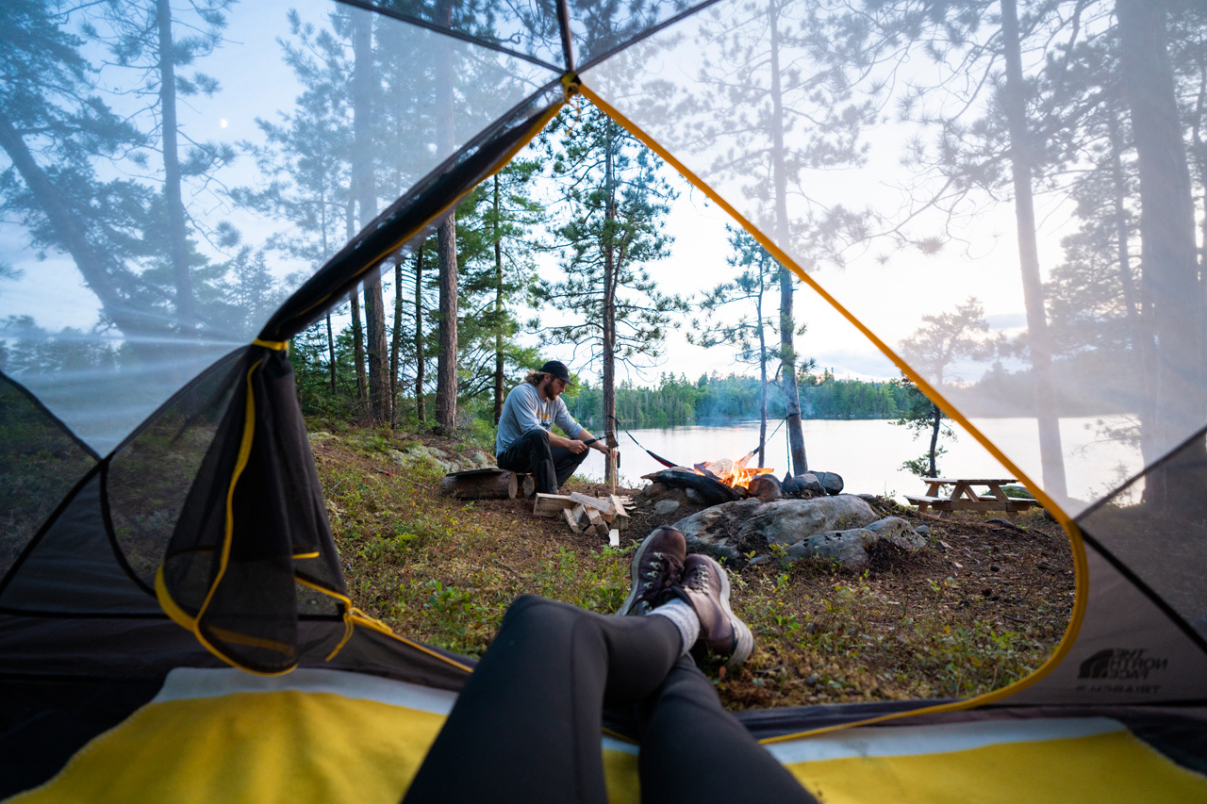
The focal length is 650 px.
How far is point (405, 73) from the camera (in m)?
2.119
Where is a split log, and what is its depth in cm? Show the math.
Pixel: (481, 484)
Edge pixels: (440, 485), (518, 484)
Apparent span = sqrt((518 - 440)^2 + (485 - 484)^2) = 78 px
Real span ≈ 57.8 cm
Depth = focal length * real span / apparent span = 650 * 57.8 / 78 = 481.7 cm
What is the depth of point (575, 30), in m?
2.141
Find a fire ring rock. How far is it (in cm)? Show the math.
Pixel: (798, 530)
Edge pixels: (675, 525), (923, 537)
Apparent span = sqrt((923 - 675)^2 + (537 - 525)^2) = 248 px
Real span ≈ 144.4 cm
Depth = focal length * real span / apparent span = 650 * 144.4 / 248 = 378.5 cm
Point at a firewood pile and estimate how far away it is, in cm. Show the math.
Pixel: (588, 513)
Edge pixels: (533, 503), (628, 520)
Apparent span = sqrt((628 - 533)^2 + (520 - 503)^2) = 97 px
Real span ≈ 66.5 cm
Depth = focal length * real span / apparent span = 650 * 66.5 / 97 = 445.6 cm
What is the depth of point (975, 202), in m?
1.790
